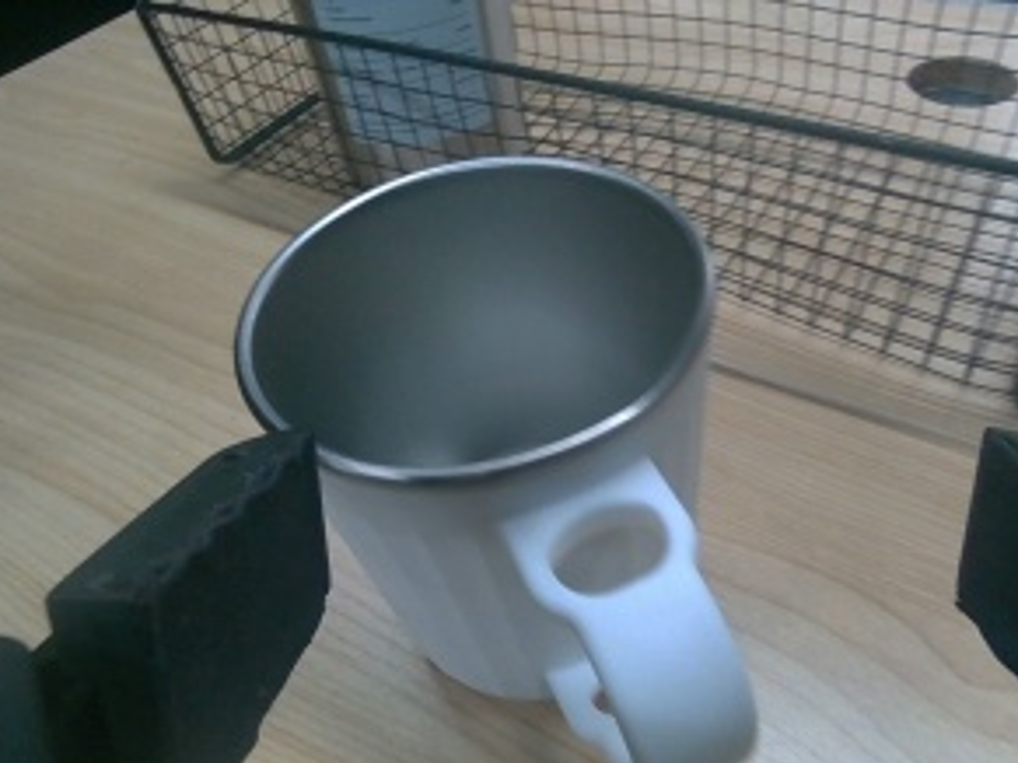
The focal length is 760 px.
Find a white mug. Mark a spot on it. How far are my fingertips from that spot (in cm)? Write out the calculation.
Where the fingertips would meet: at (636, 463), depth ≈ 11.2 cm
White mug: at (512, 474), depth ≈ 11.8 cm
Ahead = object depth − fingertip depth = 11.8 − 11.2 = 0.6 cm
Right of the fingertips ≈ -1.9 cm
Down from the fingertips ≈ 0.2 cm
Distance = √(ahead² + right² + down²) = √(0.6² + (-1.9)² + 0.2²) = 2.0 cm
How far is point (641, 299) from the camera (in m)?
0.163
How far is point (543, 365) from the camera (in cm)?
18.5
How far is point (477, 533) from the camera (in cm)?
12.7
